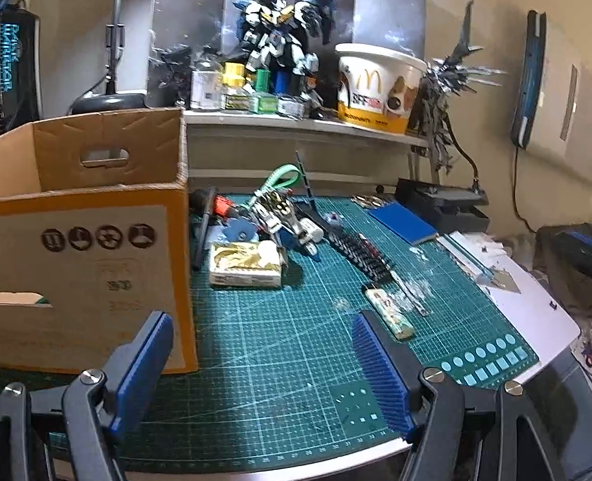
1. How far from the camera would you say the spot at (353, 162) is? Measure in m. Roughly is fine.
0.64 metres
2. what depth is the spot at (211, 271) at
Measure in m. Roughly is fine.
0.30 metres
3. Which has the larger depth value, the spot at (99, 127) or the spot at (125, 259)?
the spot at (99, 127)
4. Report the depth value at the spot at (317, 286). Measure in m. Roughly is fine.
0.33 metres
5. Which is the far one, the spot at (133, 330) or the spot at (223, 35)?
the spot at (223, 35)
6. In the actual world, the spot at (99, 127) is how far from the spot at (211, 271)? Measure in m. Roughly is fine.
0.30 metres
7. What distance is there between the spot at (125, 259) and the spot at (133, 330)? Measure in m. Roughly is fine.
0.06 metres
